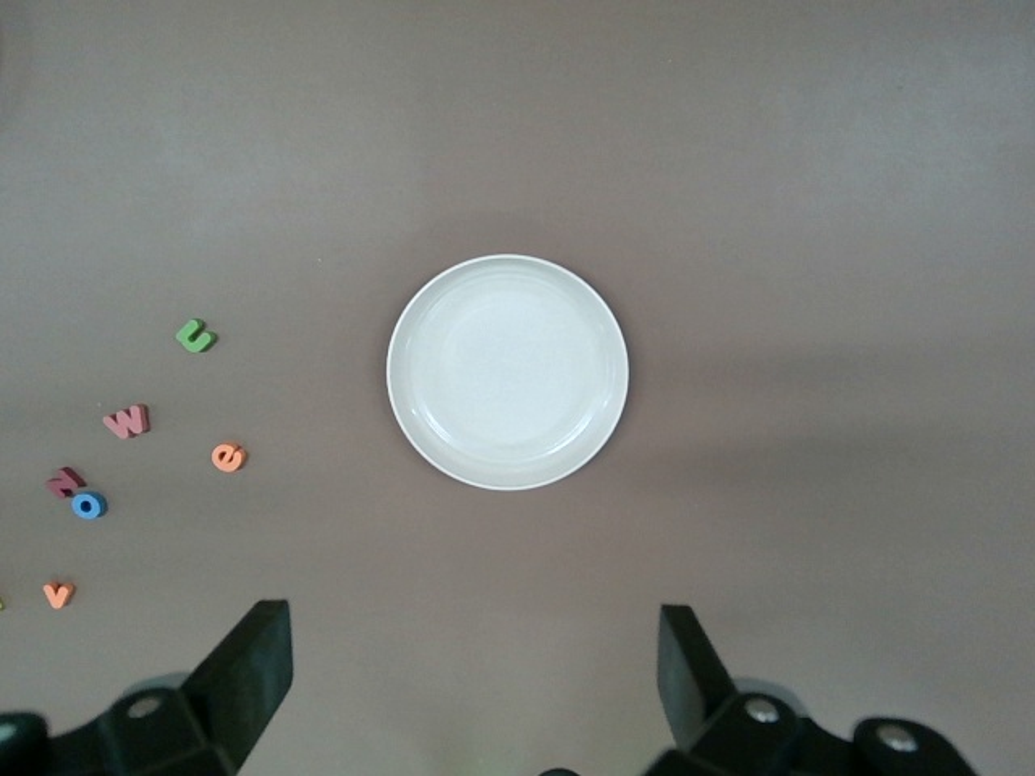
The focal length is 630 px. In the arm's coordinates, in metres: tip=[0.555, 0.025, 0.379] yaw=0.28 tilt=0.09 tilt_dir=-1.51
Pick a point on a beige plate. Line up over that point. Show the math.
Beige plate: pixel (508, 369)
Spot straight below the gripper: (513, 368)
Gap right in the picture: about -0.004 m
Gap up in the picture: about -0.001 m
Picture right, in the arm's axes = (cos(yaw), sin(yaw)) = (cos(0.28), sin(0.28)) = (0.961, 0.276)
Picture up, in the arm's axes = (-sin(yaw), cos(yaw)) = (-0.276, 0.961)
Move = gap right * picture right + gap up * picture up = -0.004 * (0.961, 0.276) + (-0.001) * (-0.276, 0.961) = (-0.004, -0.002) m
Target = tip + move = (0.555, 0.025) + (-0.004, -0.002) = (0.551, 0.023) m
Distance to move = sqrt((-0.004)^2 + (-0.002)^2) = 0.004 m
Lined up to begin with (within 0.02 m)? 0.004 < 0.02, so yes
